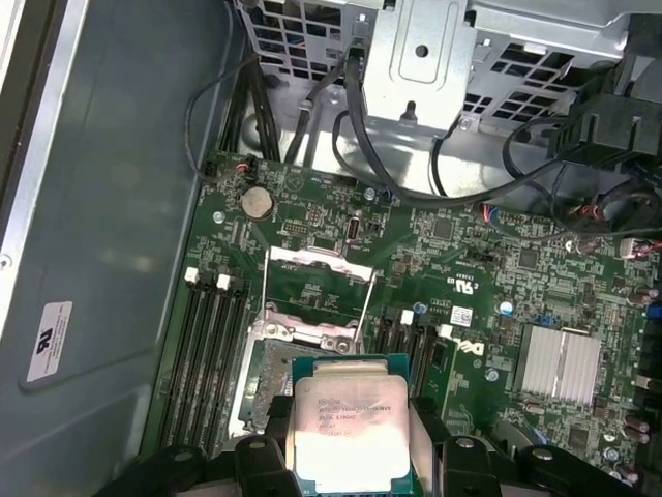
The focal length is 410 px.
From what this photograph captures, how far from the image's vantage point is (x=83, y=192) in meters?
0.151

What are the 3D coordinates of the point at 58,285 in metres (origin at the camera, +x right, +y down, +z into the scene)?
(-0.102, 0.012, 0.154)

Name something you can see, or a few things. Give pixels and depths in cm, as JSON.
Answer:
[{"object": "silver-topped square cpu", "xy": [350, 425], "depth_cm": 15.4}]

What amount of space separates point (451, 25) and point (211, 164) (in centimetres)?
16.0

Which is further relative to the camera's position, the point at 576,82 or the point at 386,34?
the point at 576,82

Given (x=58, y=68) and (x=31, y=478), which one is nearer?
(x=58, y=68)

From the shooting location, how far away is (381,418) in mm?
154

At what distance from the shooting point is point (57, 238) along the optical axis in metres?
0.142

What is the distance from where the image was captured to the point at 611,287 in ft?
0.865

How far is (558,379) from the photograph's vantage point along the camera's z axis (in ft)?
0.819

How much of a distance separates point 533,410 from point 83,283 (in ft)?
0.862

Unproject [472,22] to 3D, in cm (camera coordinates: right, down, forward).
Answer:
(7.0, -11.2, 19.8)

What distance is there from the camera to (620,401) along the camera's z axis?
10.20 inches

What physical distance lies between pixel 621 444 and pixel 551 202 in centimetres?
16.0

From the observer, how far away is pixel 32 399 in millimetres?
155

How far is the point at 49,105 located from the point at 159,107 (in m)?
0.079

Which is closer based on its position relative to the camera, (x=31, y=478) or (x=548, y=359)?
(x=31, y=478)

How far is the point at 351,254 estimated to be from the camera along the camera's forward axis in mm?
269
